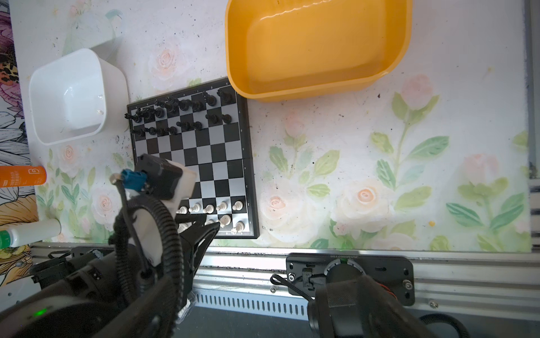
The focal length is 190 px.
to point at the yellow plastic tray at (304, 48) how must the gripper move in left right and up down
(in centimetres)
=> Adjust 7.1 centimetres to the right and 12.8 centimetres up.
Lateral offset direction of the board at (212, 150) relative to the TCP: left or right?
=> The board at (212, 150)? left.
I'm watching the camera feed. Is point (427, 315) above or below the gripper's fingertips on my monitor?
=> In the image, point (427, 315) is below the gripper's fingertips.
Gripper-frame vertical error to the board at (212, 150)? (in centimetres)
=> For the arm to point straight at the board at (212, 150), its up/down shift in gripper coordinates is 3.3 centimetres down.
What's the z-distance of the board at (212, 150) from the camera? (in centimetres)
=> 36.8 centimetres, roughly.
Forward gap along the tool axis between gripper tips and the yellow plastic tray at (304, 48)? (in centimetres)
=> The yellow plastic tray at (304, 48): 31.4 centimetres.
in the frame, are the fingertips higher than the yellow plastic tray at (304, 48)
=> No.
